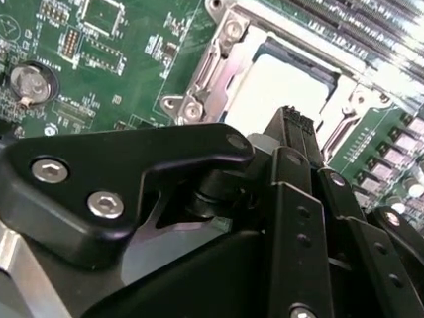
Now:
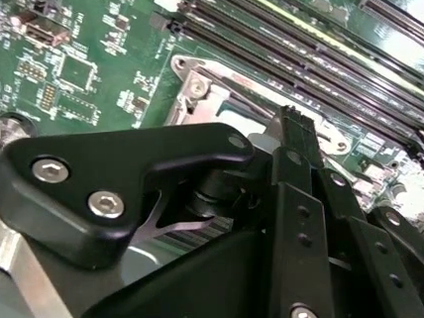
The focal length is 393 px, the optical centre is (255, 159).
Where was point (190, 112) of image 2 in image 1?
[224, 57]
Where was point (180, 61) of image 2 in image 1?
[215, 1]
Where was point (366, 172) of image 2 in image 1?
[410, 127]
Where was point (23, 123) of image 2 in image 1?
[43, 72]
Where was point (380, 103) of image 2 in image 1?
out of view
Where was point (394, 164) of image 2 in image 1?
out of view
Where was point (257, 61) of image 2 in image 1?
out of view
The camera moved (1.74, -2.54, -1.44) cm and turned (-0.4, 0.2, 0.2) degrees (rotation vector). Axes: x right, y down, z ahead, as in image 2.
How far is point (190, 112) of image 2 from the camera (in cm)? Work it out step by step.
Same point in image 1: (224, 57)
Lens distortion: small
Corrected for the turn = (224, 57) rotated by (0.4, -0.2, -0.2) degrees = (222, 54)
Disparity in y = 54 − 112 = -58 px
Pixels from centre = 54 − 159 = -105 px
Depth = (focal length × move down − pixels from centre × move ahead) ÷ disparity = (393 × (-2.54) − (-105) × (-1.44)) ÷ (-58) = (-998.22 − 151.2) ÷ (-58) = -1149.42 ÷ (-58) = 19.8 cm
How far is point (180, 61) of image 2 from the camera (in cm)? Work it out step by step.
Same point in image 1: (215, 1)
Lens distortion: small
Corrected for the turn = (215, 1) rotated by (0.4, -0.2, -0.2) degrees = (213, -2)
Disparity in y = -2 − 61 = -63 px
Pixels from centre = -2 − 159 = -161 px
Depth = (focal length × move down − pixels from centre × move ahead) ÷ disparity = (393 × (-2.54) − (-161) × (-1.44)) ÷ (-63) = (-998.22 − 231.84) ÷ (-63) = -1230.06 ÷ (-63) = 19.5 cm
